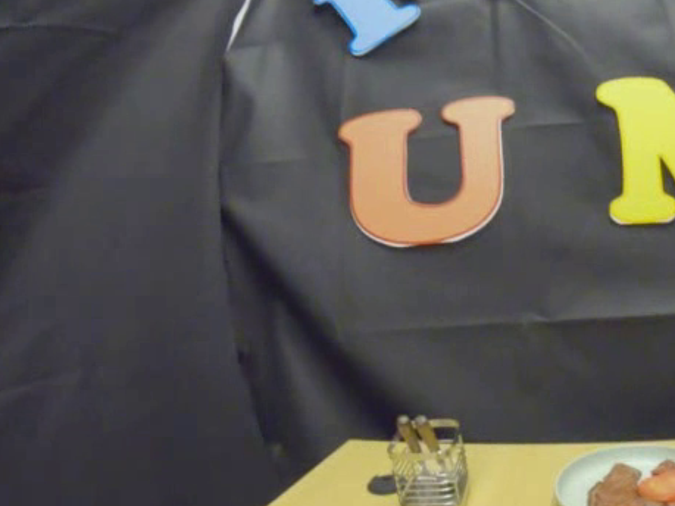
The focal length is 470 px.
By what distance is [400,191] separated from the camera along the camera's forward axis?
85.8 centimetres

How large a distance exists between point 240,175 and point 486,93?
496 mm

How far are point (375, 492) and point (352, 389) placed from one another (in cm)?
33.8

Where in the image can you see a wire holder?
[430,474]

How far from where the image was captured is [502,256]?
0.763m

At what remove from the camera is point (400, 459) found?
462mm

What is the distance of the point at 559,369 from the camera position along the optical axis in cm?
69.1

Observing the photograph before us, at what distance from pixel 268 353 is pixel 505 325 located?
46.5cm

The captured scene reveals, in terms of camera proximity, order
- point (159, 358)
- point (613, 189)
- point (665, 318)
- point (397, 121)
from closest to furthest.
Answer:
point (665, 318), point (613, 189), point (159, 358), point (397, 121)

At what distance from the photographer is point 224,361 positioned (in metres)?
0.872

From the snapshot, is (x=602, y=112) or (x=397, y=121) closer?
(x=602, y=112)

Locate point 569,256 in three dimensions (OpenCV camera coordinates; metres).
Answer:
(0.375, -0.002, 0.711)

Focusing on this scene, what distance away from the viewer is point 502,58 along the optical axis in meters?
0.811

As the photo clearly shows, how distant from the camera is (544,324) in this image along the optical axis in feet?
2.340

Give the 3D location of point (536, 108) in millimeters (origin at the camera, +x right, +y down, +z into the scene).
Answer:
(320, -315, 771)

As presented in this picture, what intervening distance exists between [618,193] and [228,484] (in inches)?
36.12

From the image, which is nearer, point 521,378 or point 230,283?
point 521,378

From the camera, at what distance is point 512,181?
2.538 ft
